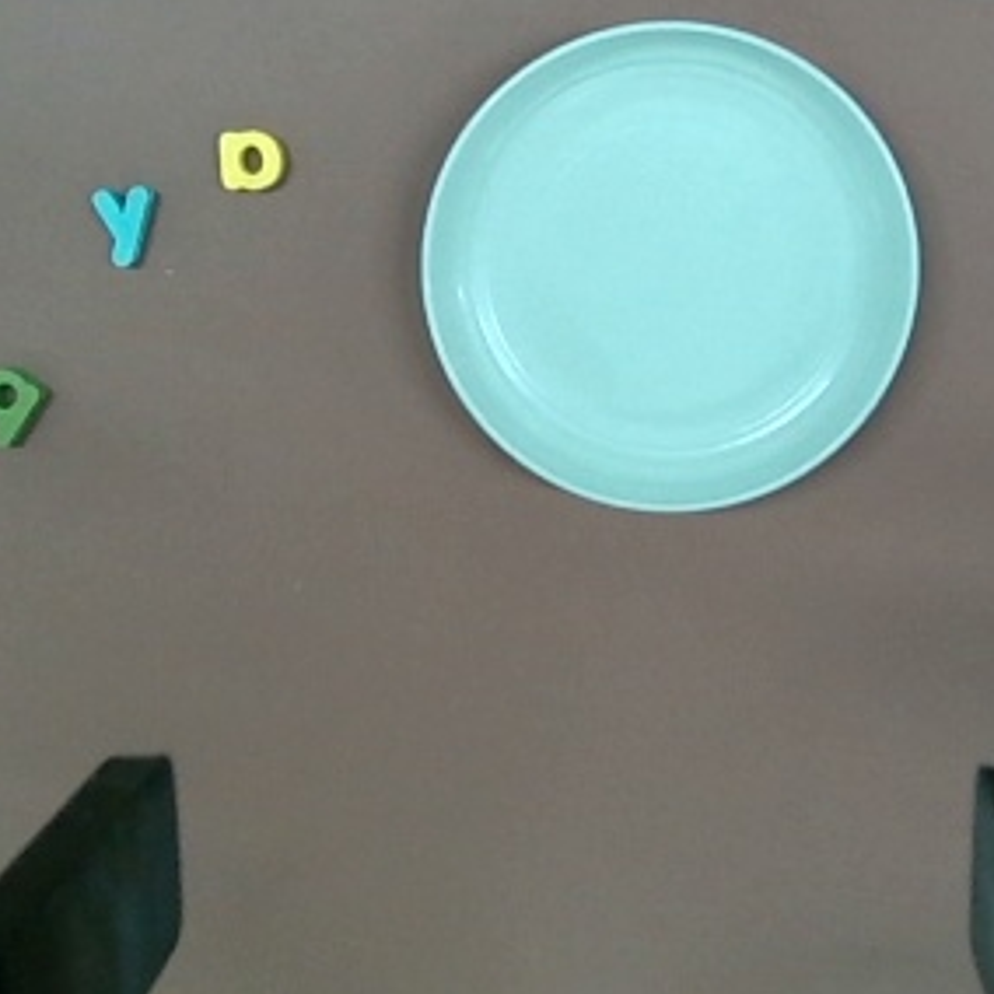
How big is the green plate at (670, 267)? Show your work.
Real size: about 20.0 cm
Edge pixels: (421, 267), (922, 267)
Apparent size = 922 - 421 = 501 px
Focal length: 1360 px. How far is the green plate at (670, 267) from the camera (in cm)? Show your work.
Distance = focal length * real size / apparent size = 1360 * 20.0 / 501 = 54.3 cm
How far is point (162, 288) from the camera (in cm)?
57.4
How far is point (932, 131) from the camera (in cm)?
55.6
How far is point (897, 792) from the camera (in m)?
0.60
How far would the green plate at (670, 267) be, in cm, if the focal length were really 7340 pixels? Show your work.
Distance = focal length * real size / apparent size = 7340 * 20.0 / 501 = 293.0 cm
